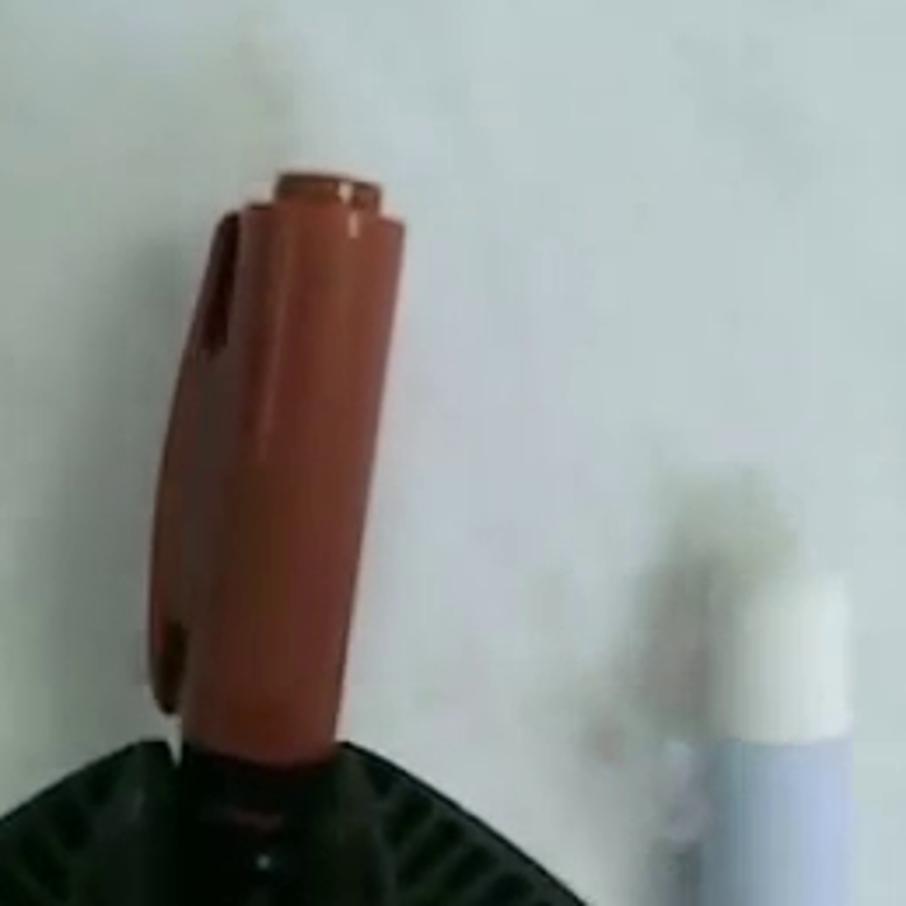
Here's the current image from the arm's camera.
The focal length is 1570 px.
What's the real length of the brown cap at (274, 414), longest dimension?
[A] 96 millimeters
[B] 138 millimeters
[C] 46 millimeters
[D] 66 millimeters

[C] 46 millimeters

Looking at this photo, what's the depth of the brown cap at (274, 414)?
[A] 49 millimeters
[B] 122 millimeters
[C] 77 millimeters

[B] 122 millimeters

